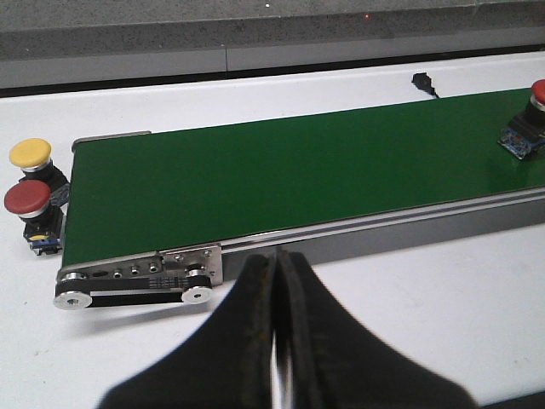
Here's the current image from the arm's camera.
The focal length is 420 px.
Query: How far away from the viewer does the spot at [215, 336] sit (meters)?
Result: Approx. 0.076m
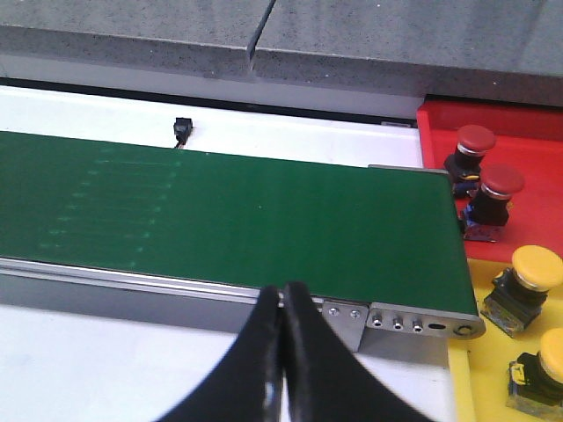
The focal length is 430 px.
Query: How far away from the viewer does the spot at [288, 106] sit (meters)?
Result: Approx. 0.588m
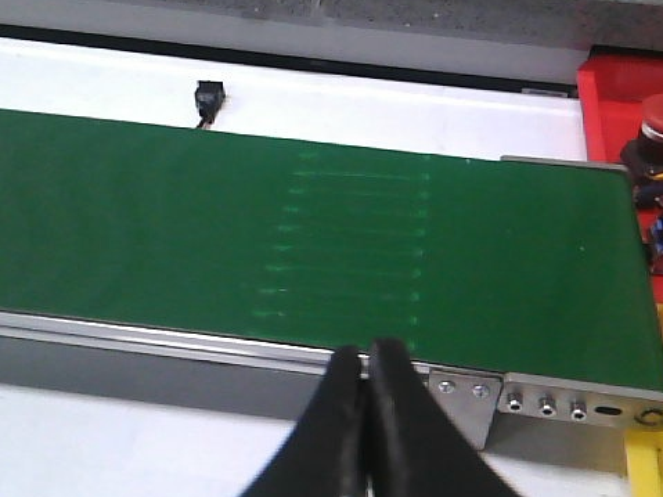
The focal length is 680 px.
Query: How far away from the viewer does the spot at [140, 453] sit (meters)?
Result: Approx. 0.366m
